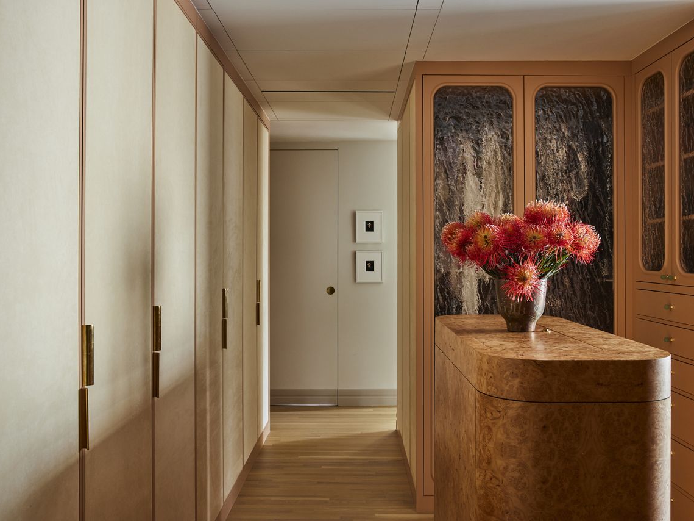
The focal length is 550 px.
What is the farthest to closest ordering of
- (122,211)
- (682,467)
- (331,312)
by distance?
(331,312) > (682,467) > (122,211)

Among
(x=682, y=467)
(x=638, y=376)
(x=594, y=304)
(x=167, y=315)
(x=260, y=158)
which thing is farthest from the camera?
(x=260, y=158)

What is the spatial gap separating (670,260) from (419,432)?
1575mm

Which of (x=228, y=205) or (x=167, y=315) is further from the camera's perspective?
(x=228, y=205)

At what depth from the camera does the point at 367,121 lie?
4486 mm

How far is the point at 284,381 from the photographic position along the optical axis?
17.3 ft

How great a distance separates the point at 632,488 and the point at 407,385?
2.30 metres

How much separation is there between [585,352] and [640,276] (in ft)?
6.09

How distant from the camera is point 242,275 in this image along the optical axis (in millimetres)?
3363

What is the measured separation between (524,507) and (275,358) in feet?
13.3

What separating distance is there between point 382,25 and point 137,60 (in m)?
1.27

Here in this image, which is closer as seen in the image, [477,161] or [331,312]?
[477,161]

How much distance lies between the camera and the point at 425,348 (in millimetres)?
3066

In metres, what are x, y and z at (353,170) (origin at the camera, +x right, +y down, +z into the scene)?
(0.06, -0.85, 5.23)

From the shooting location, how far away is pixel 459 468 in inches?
66.0

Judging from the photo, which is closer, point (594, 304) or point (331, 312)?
point (594, 304)

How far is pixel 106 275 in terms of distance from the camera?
151 centimetres

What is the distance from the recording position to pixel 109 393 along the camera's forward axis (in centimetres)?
153

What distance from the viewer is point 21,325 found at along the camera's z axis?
113 centimetres

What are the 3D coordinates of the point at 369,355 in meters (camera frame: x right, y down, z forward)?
(0.21, 0.90, 5.22)

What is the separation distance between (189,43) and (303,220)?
3.00 meters

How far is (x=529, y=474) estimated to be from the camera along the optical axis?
138cm

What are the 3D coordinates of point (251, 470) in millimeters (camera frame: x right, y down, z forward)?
(-620, 1367, 3629)
